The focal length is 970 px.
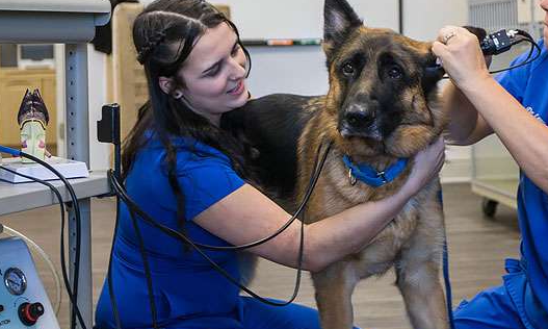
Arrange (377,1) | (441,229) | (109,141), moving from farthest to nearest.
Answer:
(377,1) > (441,229) > (109,141)

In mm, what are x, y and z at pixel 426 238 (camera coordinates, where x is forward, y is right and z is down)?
(2007, 310, 151)

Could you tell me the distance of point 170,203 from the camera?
1777 mm

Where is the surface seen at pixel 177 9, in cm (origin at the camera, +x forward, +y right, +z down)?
(173, -17, -28)

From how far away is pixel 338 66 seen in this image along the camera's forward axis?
6.34ft

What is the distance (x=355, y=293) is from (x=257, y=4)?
293cm

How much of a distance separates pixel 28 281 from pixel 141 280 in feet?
1.09

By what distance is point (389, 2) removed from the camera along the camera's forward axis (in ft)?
19.2

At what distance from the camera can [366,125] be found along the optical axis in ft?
5.98

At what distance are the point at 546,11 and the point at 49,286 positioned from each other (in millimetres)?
1934

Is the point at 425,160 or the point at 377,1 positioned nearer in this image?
the point at 425,160

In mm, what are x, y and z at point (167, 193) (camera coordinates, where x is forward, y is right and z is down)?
(1761, -193, 52)

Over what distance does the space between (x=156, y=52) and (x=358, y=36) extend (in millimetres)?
425

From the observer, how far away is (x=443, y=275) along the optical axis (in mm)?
2080

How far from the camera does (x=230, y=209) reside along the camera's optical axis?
67.9 inches

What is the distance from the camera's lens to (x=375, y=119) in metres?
1.83

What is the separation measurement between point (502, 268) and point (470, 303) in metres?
1.36

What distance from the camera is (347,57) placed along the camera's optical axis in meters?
1.90

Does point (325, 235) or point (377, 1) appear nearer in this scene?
point (325, 235)

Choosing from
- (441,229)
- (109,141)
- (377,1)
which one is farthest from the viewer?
(377,1)

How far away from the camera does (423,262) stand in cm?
203

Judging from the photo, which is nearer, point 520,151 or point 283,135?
point 520,151

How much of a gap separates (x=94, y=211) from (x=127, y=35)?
1.00m
